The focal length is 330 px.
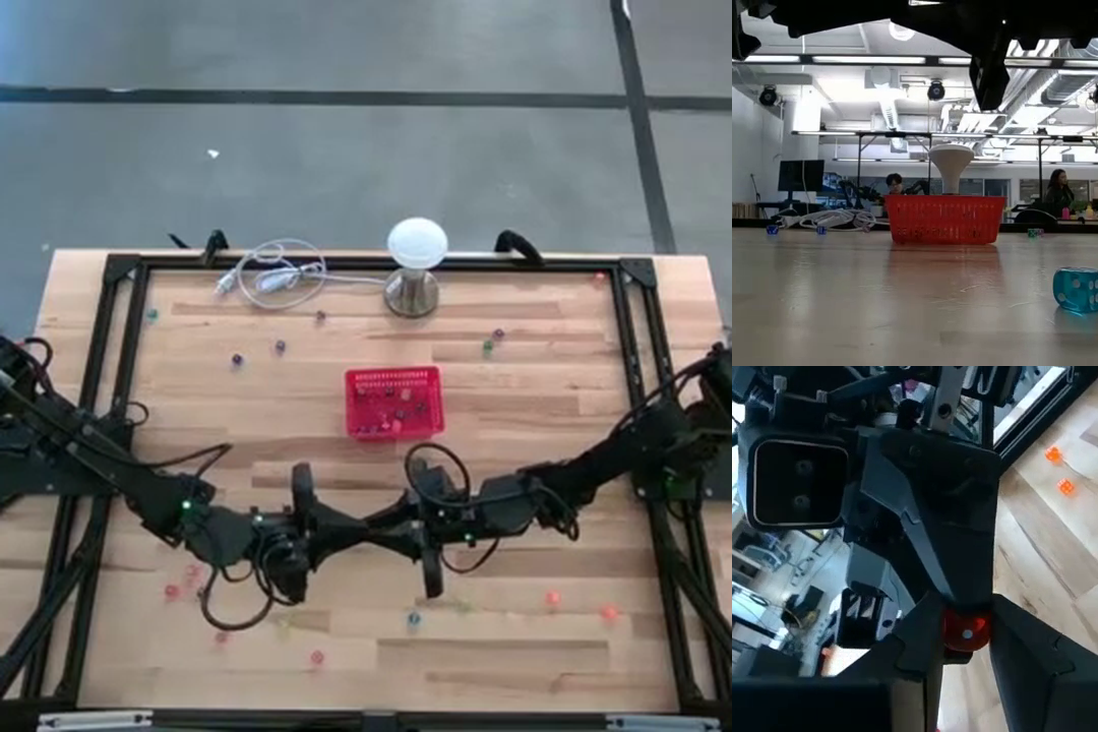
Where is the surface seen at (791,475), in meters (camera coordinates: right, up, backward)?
(-0.060, 0.036, -0.166)

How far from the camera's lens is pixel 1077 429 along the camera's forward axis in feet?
1.50

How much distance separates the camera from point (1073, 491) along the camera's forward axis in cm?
38.4

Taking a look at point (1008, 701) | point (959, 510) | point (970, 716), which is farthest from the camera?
point (970, 716)

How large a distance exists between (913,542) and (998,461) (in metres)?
0.06

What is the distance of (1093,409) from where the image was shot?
45.2 cm

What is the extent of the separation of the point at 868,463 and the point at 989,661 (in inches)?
10.60

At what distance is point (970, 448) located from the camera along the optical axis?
0.461 ft

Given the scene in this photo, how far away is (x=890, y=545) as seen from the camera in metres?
0.16

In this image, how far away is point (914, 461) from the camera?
0.14 m

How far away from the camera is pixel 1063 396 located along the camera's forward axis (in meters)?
0.52

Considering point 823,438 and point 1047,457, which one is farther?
point 1047,457

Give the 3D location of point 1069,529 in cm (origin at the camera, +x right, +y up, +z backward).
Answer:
(17.2, 2.2, -35.2)

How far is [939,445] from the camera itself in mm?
138

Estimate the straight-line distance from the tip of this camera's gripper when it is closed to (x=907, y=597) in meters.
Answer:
0.03

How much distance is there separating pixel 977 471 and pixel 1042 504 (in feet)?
1.02

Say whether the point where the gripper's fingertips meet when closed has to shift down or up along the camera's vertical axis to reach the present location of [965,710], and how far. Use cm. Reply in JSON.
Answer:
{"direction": "down", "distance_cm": 14.3}

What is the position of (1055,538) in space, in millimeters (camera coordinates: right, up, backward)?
(160, 12, -362)

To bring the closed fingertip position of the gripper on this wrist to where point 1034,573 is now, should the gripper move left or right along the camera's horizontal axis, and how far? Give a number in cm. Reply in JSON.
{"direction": "right", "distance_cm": 11.5}

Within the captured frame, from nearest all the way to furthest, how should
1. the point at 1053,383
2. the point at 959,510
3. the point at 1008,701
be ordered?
the point at 1008,701, the point at 959,510, the point at 1053,383

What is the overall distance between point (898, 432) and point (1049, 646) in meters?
0.10

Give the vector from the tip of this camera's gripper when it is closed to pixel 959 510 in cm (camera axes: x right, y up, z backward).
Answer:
(-0.2, 3.5, -2.4)

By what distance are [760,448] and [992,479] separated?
4.13 inches

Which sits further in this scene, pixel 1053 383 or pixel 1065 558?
pixel 1053 383

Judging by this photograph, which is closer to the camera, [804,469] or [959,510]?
[959,510]

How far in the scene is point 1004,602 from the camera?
3.66 inches

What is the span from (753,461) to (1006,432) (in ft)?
1.69
